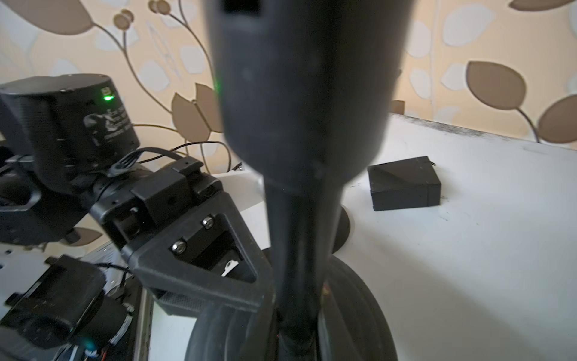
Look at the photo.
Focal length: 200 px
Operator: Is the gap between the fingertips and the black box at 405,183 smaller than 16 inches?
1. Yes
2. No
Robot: 1.
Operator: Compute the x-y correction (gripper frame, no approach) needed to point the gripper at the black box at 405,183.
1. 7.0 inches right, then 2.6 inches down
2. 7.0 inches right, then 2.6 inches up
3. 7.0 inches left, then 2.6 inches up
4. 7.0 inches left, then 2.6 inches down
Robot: 1.
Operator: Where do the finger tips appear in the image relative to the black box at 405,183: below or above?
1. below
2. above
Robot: 1.
